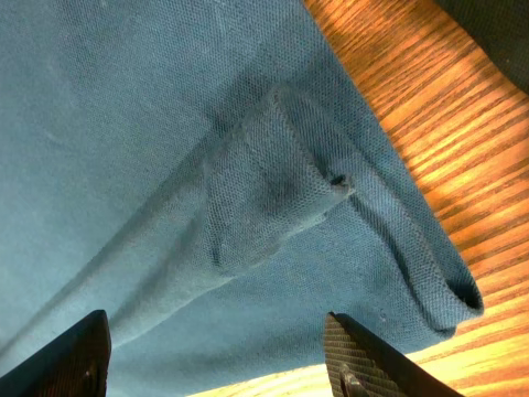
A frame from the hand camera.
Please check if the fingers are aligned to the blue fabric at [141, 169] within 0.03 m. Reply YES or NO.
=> NO.
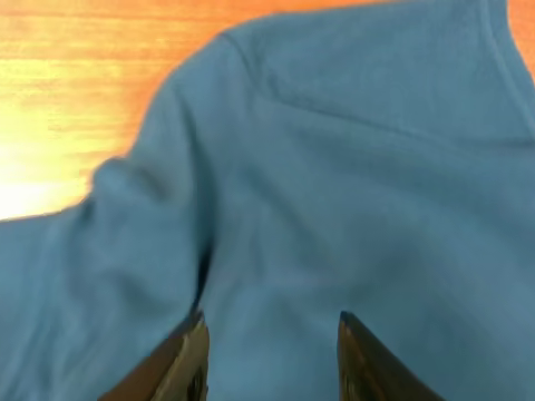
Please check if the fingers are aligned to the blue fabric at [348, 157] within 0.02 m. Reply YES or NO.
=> NO.
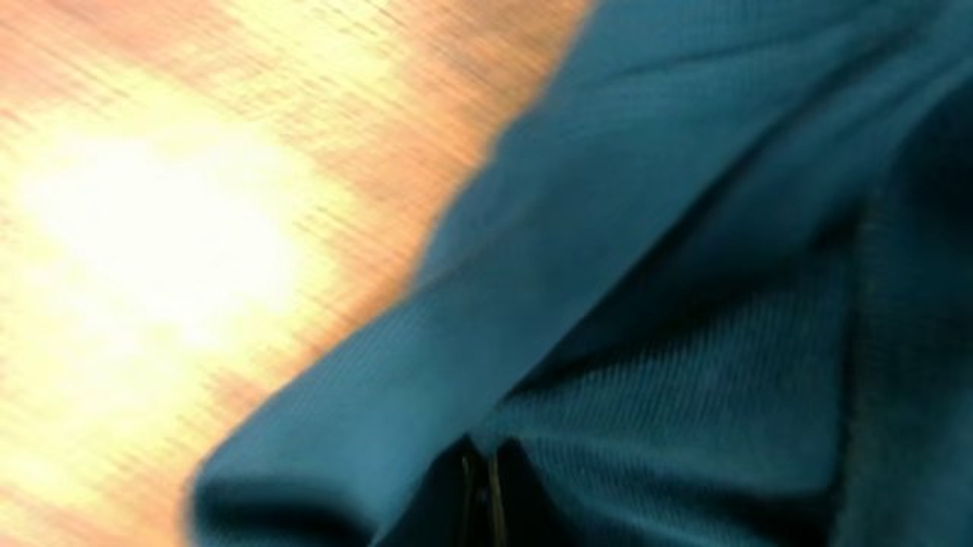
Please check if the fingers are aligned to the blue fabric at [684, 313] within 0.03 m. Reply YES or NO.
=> NO.
